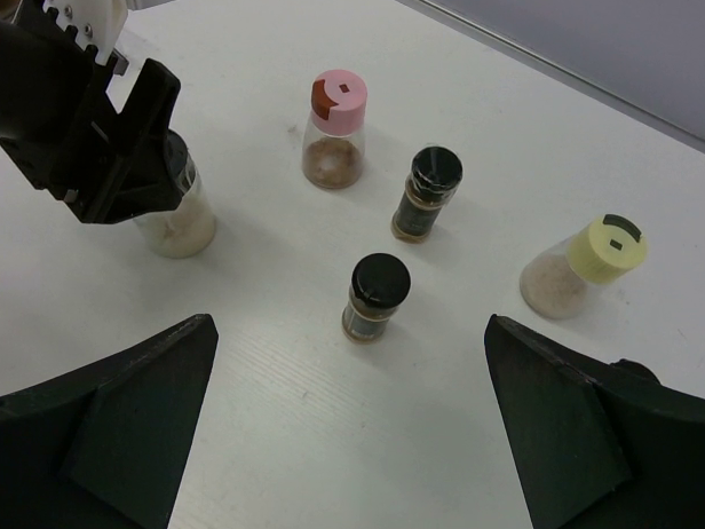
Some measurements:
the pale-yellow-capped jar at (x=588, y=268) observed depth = 34.7 centimetres
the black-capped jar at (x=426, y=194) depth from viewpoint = 36.0 centimetres
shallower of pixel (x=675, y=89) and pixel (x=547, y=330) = pixel (x=547, y=330)
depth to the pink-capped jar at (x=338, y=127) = 38.0 centimetres
